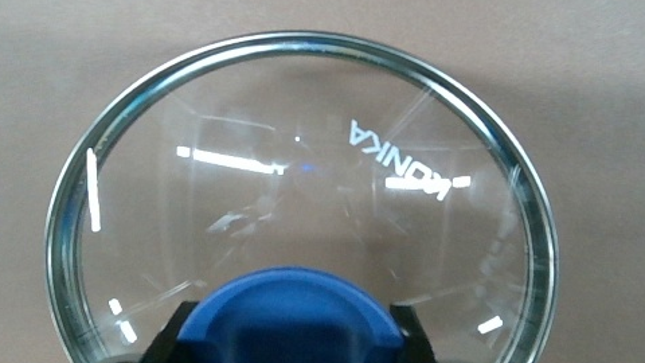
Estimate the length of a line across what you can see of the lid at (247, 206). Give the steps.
Real size ≈ 17.4 cm
Edge pixels: (54, 197), (552, 221)
Size in the image = √((552 - 54)² + (221 - 197)²) = 499 px
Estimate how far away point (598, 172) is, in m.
0.239
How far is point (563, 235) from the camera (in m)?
0.246
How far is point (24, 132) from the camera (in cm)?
24.3
